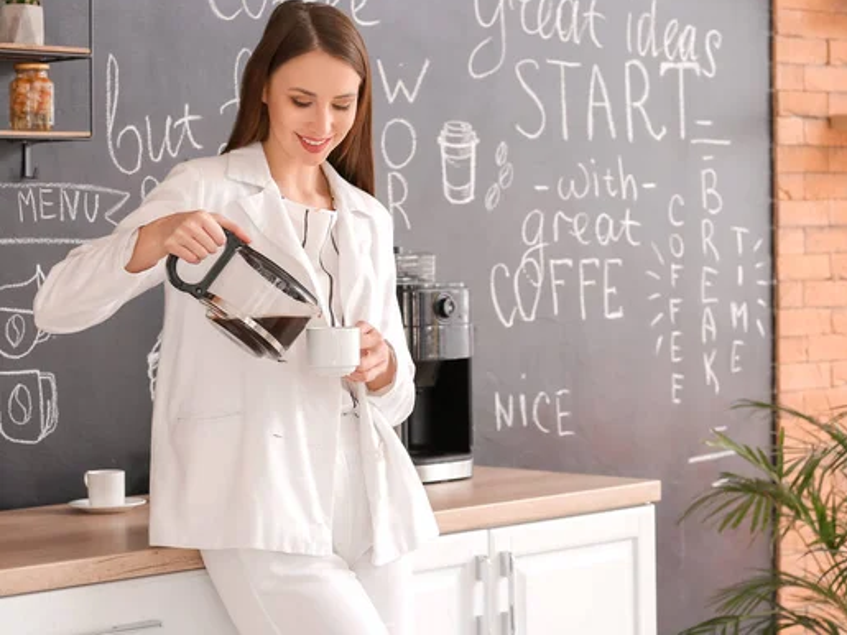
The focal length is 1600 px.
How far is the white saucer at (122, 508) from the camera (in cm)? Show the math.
Opposite edges: (68, 506), (146, 503)
Actual size ≈ 14.0 cm
Size in the image = √((146 - 68)² + (506 - 503)²) = 78 px
Distance from the camera = focal length × actual size / size in the image = 1600 × 14.0 / 78 = 287.2 cm
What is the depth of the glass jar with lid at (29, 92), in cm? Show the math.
Opposite edges: (32, 62), (32, 130)
Actual size ≈ 12.2 cm
Size in the image = 130 - 62 = 68 px
Distance from the camera = focal length × actual size / size in the image = 1600 × 12.2 / 68 = 287.1 cm
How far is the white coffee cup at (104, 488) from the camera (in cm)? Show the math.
Opposite edges: (85, 485), (125, 485)
Actual size ≈ 7.2 cm
Size in the image = 125 - 85 = 40 px
Distance from the camera = focal length × actual size / size in the image = 1600 × 7.2 / 40 = 288.0 cm
